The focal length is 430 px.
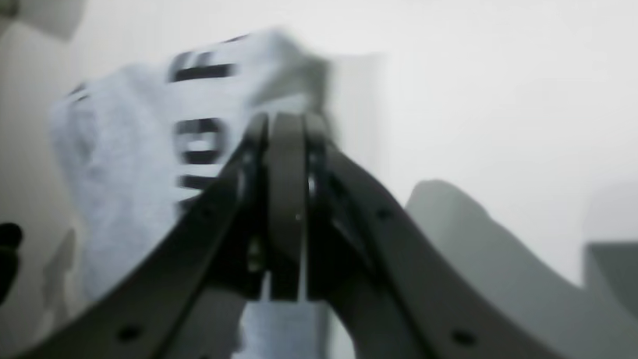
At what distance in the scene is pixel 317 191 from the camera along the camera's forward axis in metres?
0.091

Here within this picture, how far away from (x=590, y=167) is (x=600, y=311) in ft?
0.171

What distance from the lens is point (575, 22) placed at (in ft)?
0.528

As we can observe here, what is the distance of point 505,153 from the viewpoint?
176 mm

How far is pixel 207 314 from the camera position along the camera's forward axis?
6.9 centimetres

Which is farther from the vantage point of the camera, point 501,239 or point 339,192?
point 501,239

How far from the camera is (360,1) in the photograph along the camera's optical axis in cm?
21.2

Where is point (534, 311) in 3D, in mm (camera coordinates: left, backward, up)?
(-84, -171, -51)

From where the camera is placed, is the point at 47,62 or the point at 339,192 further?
the point at 47,62

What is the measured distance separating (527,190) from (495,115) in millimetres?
32

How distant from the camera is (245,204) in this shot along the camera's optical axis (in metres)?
0.088

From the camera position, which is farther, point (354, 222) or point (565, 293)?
point (565, 293)

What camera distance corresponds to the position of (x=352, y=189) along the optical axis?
0.295 ft

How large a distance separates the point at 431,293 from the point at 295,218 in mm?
33

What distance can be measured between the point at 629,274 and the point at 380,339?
0.417ft

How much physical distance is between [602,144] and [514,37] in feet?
0.170

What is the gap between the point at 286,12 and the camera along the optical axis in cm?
23.9

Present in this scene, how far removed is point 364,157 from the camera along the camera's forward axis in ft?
0.703

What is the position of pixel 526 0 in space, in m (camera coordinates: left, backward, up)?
(-0.080, -0.170, 0.069)

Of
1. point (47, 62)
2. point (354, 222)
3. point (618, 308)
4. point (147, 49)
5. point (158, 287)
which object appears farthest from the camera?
point (47, 62)

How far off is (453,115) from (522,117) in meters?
0.027

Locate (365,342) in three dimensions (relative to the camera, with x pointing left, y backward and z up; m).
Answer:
(-0.009, -0.081, -0.031)

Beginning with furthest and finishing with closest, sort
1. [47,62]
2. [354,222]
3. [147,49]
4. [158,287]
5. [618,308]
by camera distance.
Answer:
[47,62] > [147,49] > [618,308] > [354,222] > [158,287]
